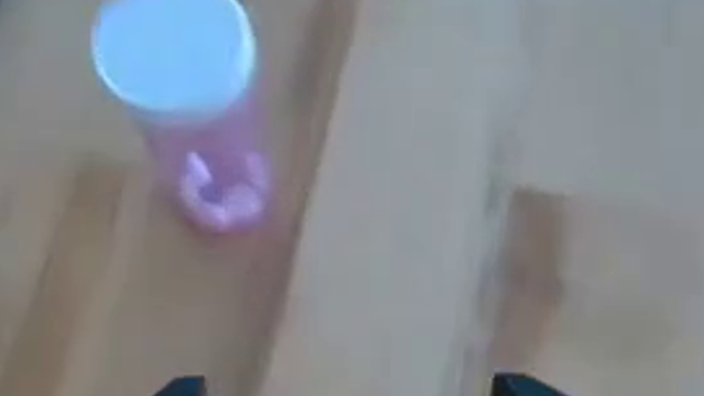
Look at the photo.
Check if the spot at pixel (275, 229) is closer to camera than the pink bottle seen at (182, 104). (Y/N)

N.

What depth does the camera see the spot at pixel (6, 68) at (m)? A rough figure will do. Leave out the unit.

0.21

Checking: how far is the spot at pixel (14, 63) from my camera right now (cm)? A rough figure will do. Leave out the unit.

21

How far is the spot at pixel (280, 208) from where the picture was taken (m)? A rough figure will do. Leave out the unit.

0.19

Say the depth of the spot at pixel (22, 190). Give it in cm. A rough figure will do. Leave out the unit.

19

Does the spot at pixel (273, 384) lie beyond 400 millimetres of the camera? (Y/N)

N.

